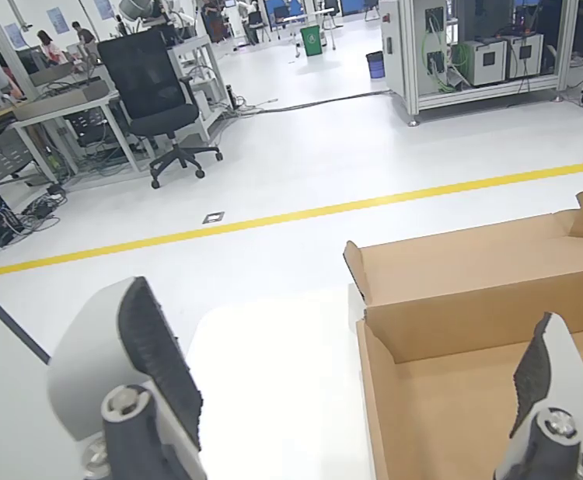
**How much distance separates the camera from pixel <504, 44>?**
I'd say 263.6 centimeters.

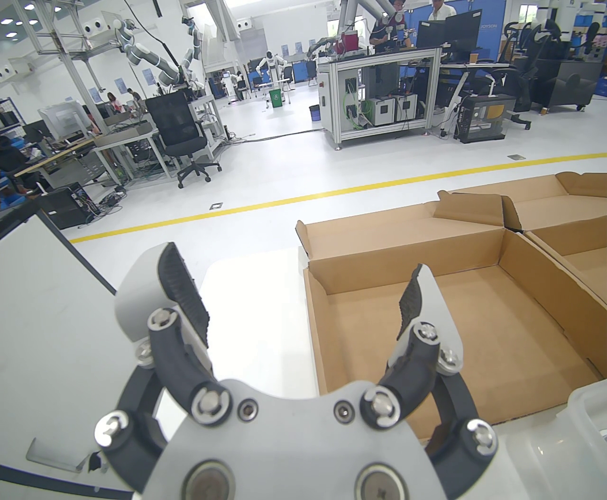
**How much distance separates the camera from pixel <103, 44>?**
I'd say 316.3 centimeters.

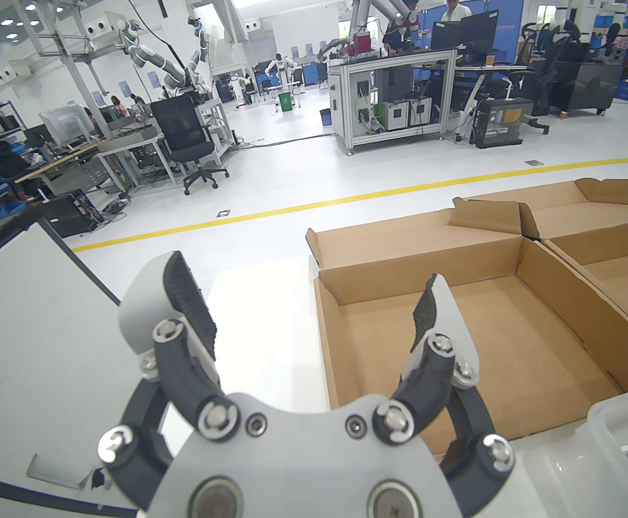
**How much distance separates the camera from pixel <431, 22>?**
I'd say 268.7 centimeters.

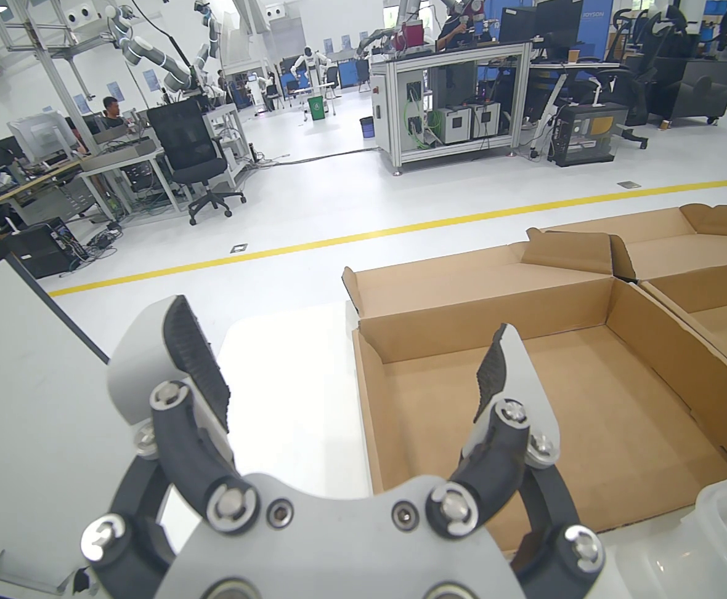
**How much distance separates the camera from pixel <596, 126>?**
I'd say 251.4 centimeters.

